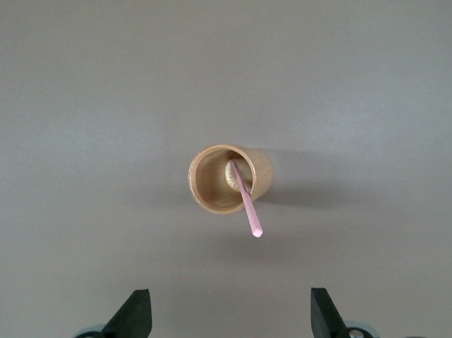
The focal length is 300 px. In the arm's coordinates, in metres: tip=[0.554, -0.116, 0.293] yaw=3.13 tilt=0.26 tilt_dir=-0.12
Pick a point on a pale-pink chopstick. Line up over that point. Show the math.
Pale-pink chopstick: at (254, 222)
Spot straight below the gripper: (293, 208)
Offset right in the image ~ -0.014 m
Offset up in the image ~ 0.017 m (measured parallel to the ground, though from here the point appears below the landing spot)
Image right, in the arm's axes = (cos(yaw), sin(yaw)) = (cos(3.13), sin(3.13)) = (-1.000, 0.012)
Image up, in the arm's axes = (-sin(yaw), cos(yaw)) = (-0.012, -1.000)
Move = offset right * image right + offset up * image up = -0.014 * (-1.000, 0.012) + 0.017 * (-0.012, -1.000) = (0.014, -0.017) m
Target = tip + move = (0.554, -0.116) + (0.014, -0.017) = (0.568, -0.133) m
Distance to move = sqrt(0.014**2 + (-0.017)**2) = 0.022 m
Lined up to begin with (within 0.02 m)? 0.022 >= 0.02, so no
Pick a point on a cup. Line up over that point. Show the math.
Cup: at (214, 189)
Spot straight below the gripper: (293, 208)
Offset right in the image ~ -0.104 m
Offset up in the image ~ 0.034 m
Image right, in the arm's axes = (cos(yaw), sin(yaw)) = (cos(3.13), sin(3.13)) = (-1.000, 0.012)
Image up, in the arm's axes = (-sin(yaw), cos(yaw)) = (-0.012, -1.000)
Move = offset right * image right + offset up * image up = -0.104 * (-1.000, 0.012) + 0.034 * (-0.012, -1.000) = (0.104, -0.035) m
Target = tip + move = (0.554, -0.116) + (0.104, -0.035) = (0.658, -0.151) m
Distance to move = sqrt(0.104**2 + (-0.035)**2) = 0.110 m
Lined up to begin with (within 0.02 m)? 0.110 >= 0.02, so no
